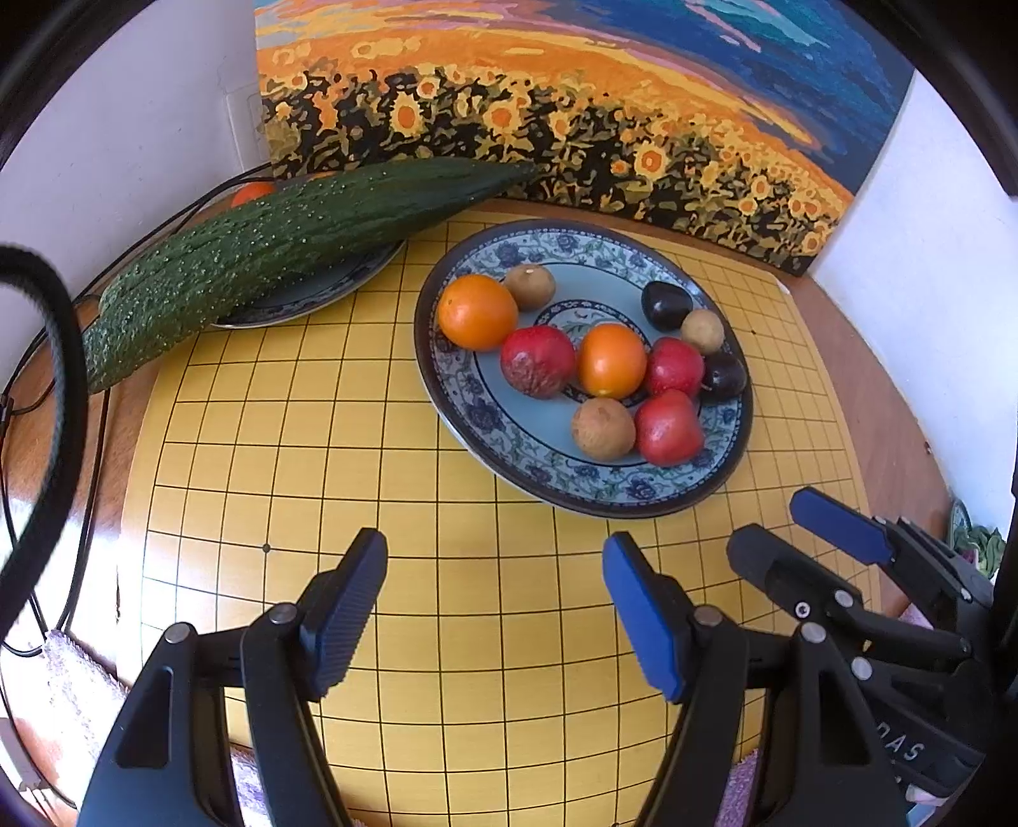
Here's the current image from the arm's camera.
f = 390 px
**Question:** For someone opposite the camera, to bring the orange fruit @ (478, 311) closer to the long bumpy dark-green cucumber, should I say move it to your right or left?
A: left
B: right
**Answer:** B: right

**Question:** Should a centred tool travel towards or away from the right side of the frame to grab the long bumpy dark-green cucumber?
A: away from
B: towards
**Answer:** A: away from

